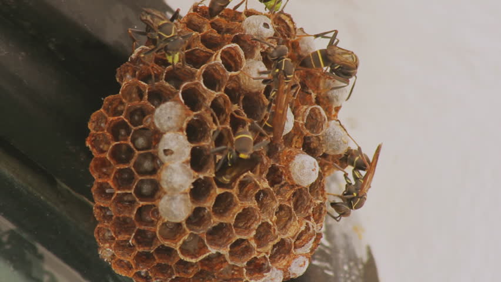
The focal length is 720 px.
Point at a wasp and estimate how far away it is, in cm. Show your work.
Location: (334, 60)
Edges: (307, 35), (356, 75)
Span in the image = √((356 − 307)² + (75 − 35)²) = 63 px
Physical span ≈ 1.2 cm
Distance from the camera = focal length × physical span / span in the image = 720 × 1.2 / 63 = 13.7 cm
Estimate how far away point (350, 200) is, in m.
0.150
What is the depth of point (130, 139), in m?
0.126
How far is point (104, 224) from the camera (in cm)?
13.2
